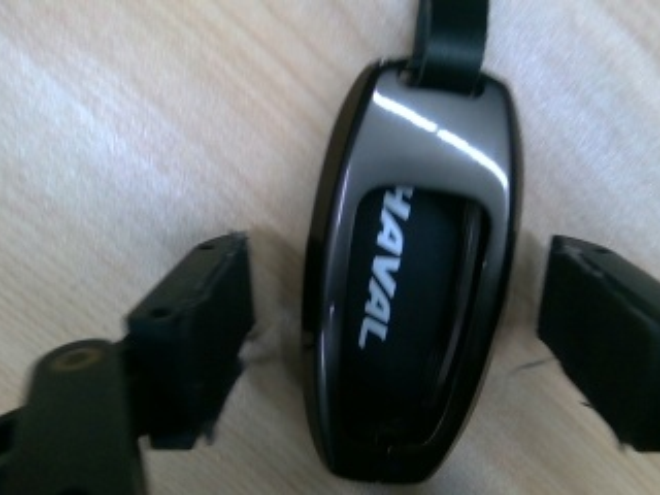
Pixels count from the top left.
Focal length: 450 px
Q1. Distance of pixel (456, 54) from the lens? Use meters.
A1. Depth: 0.077 meters.

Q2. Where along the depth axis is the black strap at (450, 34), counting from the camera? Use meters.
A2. Maybe 0.076 meters.

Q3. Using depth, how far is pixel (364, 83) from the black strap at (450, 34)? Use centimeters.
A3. It comes to 1.7 centimeters.

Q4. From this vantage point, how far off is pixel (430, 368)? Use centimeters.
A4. I'd estimate 9.6 centimeters.

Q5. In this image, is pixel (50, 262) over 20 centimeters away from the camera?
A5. nope

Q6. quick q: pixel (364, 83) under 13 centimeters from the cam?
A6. yep

